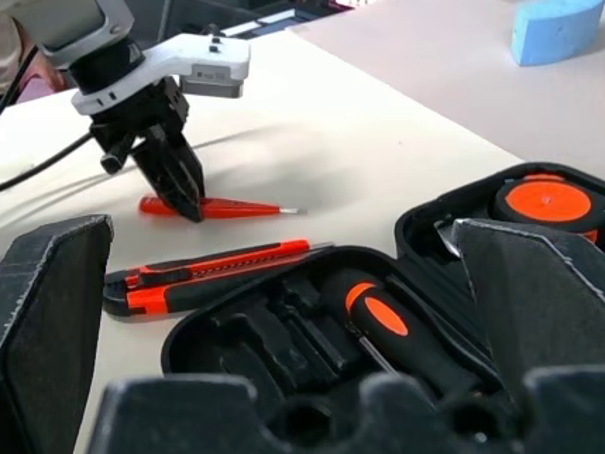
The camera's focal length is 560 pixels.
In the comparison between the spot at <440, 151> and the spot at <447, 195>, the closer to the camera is the spot at <447, 195>.
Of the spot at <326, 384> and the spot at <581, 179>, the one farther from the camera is the spot at <581, 179>.
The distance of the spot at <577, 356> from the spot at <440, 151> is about 37.6 cm.
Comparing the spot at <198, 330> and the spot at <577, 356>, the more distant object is the spot at <198, 330>.
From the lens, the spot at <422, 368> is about 25.6 cm away.
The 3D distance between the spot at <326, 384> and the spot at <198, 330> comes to 6.9 cm.
